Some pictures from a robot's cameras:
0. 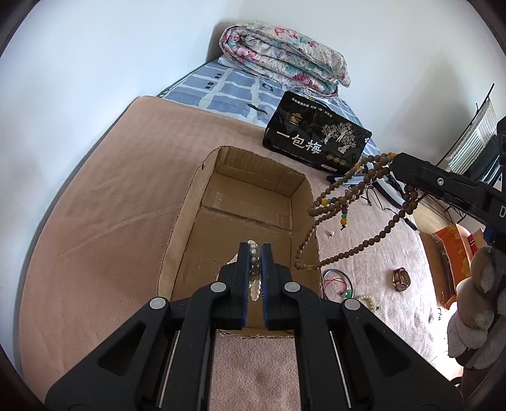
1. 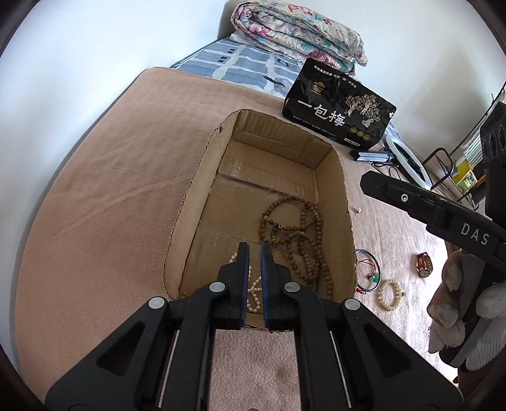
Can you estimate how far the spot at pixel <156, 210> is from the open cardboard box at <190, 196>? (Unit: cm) 7.1 centimeters.
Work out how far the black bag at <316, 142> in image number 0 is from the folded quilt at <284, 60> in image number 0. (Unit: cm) 72.2 centimeters.
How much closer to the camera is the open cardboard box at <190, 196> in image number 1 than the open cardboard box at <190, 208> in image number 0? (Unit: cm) 7.2 centimeters.
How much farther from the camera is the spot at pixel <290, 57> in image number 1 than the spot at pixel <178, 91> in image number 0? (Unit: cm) 26.7 centimeters.
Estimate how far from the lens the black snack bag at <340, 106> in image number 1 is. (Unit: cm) 34.8 centimeters.
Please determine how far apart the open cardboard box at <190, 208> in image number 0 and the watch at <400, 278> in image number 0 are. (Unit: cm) 46.0 centimeters.
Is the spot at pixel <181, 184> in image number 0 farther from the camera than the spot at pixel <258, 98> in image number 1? No.
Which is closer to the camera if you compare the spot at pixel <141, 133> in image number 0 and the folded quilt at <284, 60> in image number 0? The spot at pixel <141, 133> in image number 0.
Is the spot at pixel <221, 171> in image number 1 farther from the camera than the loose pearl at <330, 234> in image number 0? No.
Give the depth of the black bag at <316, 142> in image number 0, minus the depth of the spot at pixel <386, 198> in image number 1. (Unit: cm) 30.2 centimeters.
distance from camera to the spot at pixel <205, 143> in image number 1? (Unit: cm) 28.7 centimeters.
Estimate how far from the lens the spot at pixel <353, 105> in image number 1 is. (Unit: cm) 34.0 centimeters.
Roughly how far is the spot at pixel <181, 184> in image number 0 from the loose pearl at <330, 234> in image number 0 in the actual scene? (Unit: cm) 28.8 centimeters.
